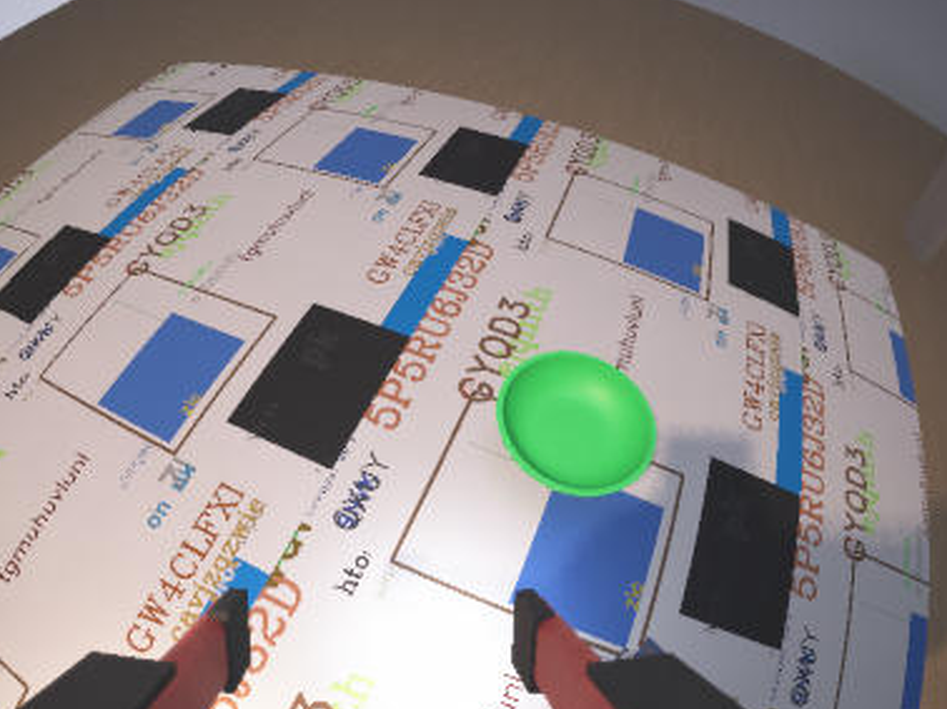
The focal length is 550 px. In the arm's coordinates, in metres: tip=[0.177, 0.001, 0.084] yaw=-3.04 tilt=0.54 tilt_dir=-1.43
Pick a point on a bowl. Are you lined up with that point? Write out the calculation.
Bowl: at (574, 424)
Where the gripper would land: (386, 665)
Gap right in the image: about 0.095 m
Gap up in the image: about 0.111 m
Image right, in the arm's axes = (cos(yaw), sin(yaw)) = (cos(-3.04), sin(-3.04)) = (-0.995, -0.101)
Image up, in the arm's axes = (-sin(yaw), cos(yaw)) = (0.101, -0.995)
Move = gap right * image right + gap up * image up = 0.095 * (-0.995, -0.101) + 0.111 * (0.101, -0.995) = (-0.083, -0.120) m
Target = tip + move = (0.177, 0.001) + (-0.083, -0.120) = (0.094, -0.119) m
Length of the move = sqrt((-0.083)^2 + (-0.120)^2) = 0.146 m
Lined up (within 0.02 m)? 0.146 >= 0.02, so no
